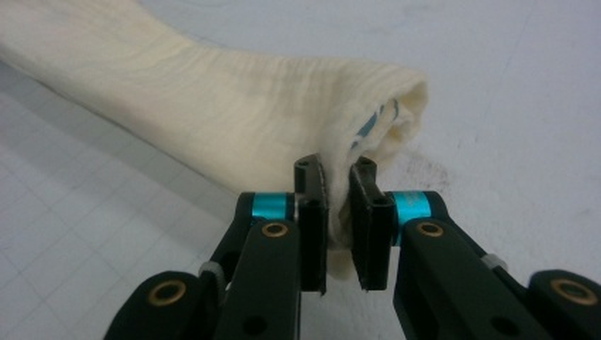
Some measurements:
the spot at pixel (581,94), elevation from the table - 0cm
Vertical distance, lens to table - 12cm
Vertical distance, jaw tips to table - 3cm
